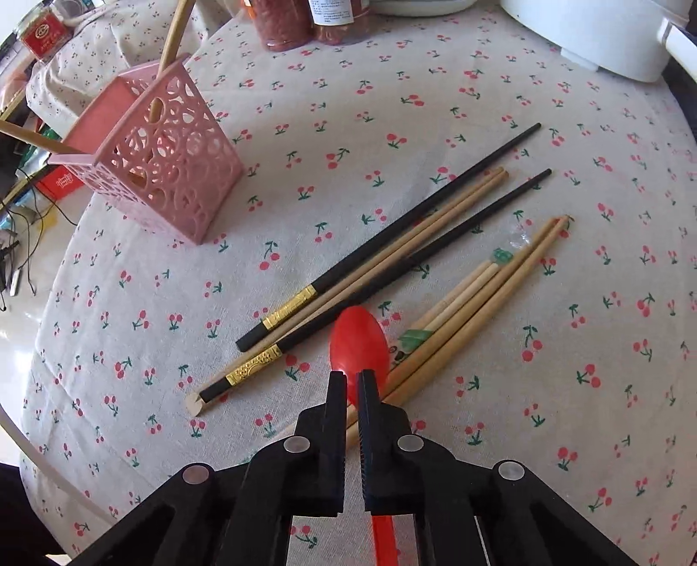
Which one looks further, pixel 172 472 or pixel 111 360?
pixel 111 360

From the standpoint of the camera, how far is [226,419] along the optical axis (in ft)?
0.513

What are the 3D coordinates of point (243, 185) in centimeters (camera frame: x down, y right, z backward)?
(-7.3, -7.3, -20.3)

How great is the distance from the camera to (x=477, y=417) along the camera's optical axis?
5.47 inches

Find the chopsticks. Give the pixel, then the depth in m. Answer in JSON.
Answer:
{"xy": [392, 257], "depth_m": 0.168}

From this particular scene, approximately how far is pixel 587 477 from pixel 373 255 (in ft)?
0.570

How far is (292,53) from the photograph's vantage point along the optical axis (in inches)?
9.66

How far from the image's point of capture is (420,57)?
0.723 ft

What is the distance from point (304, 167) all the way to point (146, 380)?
0.173 metres

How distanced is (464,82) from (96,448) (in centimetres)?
39.6

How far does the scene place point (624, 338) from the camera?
13.4 cm

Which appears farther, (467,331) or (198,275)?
(198,275)

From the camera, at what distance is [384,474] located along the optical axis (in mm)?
67

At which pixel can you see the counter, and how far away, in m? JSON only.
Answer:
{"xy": [130, 348], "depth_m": 0.179}

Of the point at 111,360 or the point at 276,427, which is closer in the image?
the point at 276,427

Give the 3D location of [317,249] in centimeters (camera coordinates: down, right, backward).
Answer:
(-2.5, -1.8, -17.9)

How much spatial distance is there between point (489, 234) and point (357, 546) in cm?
18.1

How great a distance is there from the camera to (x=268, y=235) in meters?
0.187

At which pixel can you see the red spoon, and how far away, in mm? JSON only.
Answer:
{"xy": [359, 344], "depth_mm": 131}

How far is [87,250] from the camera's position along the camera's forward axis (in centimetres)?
21.6
